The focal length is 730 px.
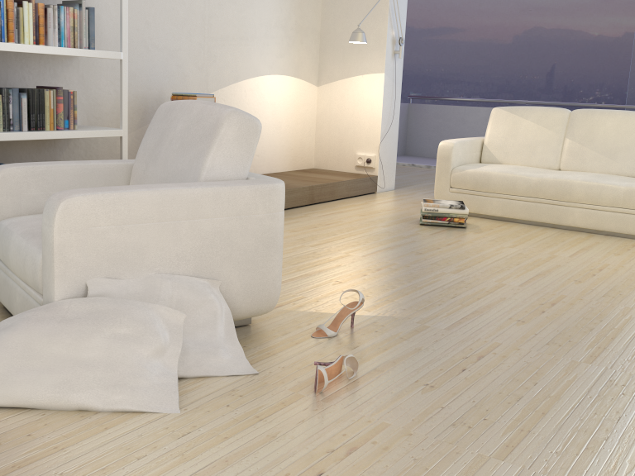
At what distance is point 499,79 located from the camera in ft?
43.2

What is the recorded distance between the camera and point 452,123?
10211 millimetres

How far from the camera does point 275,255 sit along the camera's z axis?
2.76 m

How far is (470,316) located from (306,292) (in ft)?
2.44

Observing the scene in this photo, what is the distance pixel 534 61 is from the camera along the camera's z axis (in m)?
13.2

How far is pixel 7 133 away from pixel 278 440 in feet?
8.65

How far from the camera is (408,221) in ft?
17.6

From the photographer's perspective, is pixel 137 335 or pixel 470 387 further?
pixel 470 387

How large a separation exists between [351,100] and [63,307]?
4.93 metres

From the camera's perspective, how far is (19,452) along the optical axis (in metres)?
1.81

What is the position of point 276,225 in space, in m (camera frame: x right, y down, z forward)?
(-0.15, -0.05, 2.74)

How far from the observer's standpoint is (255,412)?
2.12 m

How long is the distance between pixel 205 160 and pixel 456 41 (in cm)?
1112

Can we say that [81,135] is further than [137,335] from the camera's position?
Yes

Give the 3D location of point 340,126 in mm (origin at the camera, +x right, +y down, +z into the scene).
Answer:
(213, -1049, 6914)

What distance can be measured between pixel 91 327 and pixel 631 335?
2118 millimetres

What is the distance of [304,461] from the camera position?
6.09 feet

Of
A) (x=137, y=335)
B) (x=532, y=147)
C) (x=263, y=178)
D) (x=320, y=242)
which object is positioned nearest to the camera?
(x=137, y=335)

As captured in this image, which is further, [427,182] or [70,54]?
[427,182]

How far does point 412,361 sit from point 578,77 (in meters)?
12.0

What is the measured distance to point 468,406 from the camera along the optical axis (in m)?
2.24

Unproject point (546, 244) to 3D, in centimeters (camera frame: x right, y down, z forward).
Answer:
(147, 4, 480)

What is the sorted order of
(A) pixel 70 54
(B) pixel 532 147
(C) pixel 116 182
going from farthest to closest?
(B) pixel 532 147
(A) pixel 70 54
(C) pixel 116 182
